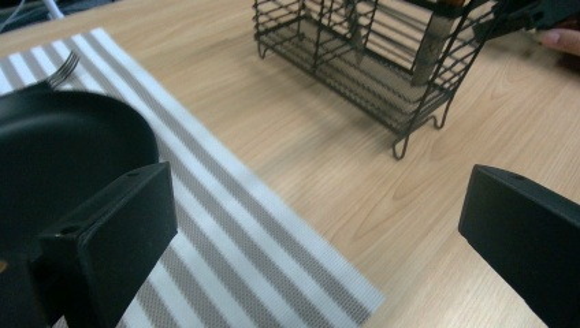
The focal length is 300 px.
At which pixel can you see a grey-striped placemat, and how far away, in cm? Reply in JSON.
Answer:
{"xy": [226, 226], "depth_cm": 21.7}

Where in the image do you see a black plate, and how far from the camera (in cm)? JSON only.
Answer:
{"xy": [62, 137], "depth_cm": 25.2}

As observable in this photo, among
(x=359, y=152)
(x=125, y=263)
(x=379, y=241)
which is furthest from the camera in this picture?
(x=359, y=152)

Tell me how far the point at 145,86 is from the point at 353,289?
0.281 m

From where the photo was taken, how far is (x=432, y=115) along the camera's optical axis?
0.957 ft

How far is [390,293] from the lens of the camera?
192mm

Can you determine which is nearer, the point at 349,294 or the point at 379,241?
the point at 349,294

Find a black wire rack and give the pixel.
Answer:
[370, 62]

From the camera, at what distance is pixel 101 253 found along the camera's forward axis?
0.058 m

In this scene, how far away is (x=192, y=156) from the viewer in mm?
257

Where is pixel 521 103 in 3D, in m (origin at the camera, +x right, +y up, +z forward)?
(0.246, 0.065, 0.312)

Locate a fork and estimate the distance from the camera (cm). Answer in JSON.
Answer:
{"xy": [62, 67], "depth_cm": 31.6}

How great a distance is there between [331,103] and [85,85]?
261 mm

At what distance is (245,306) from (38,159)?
20.6 centimetres

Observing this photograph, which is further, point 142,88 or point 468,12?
point 142,88

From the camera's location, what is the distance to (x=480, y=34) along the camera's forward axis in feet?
1.213

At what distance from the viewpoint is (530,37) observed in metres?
0.393

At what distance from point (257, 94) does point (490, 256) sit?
0.264m

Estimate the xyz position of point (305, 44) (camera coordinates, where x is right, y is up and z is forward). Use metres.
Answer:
(0.019, 0.146, 0.361)

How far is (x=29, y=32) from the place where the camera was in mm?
376

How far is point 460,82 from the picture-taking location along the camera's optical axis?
248mm
